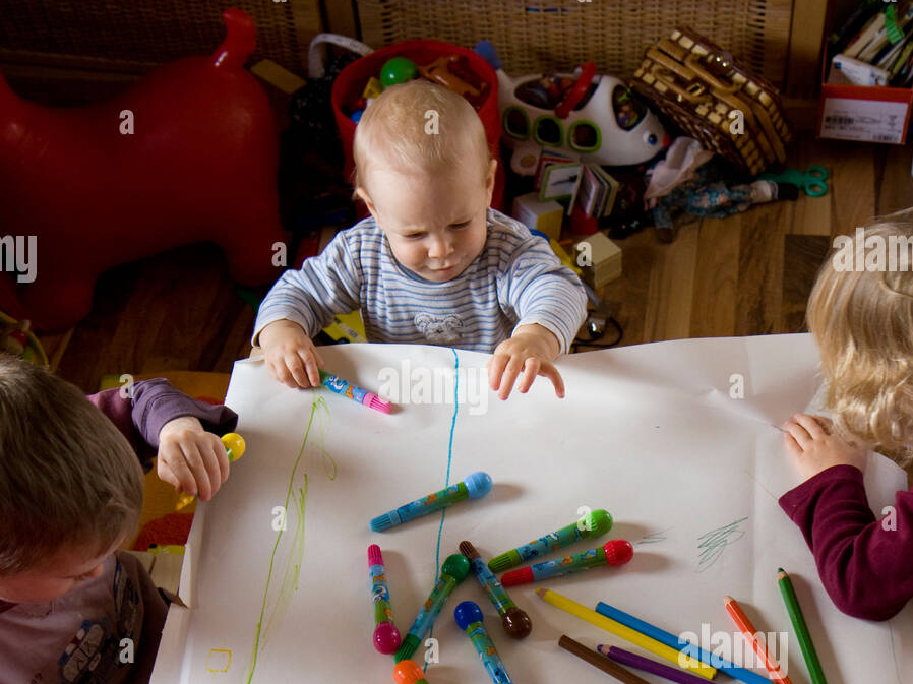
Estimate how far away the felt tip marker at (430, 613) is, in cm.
94.4
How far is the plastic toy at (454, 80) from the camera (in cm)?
203.9
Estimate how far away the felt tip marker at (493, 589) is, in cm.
93.3
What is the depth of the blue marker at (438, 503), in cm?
101.8
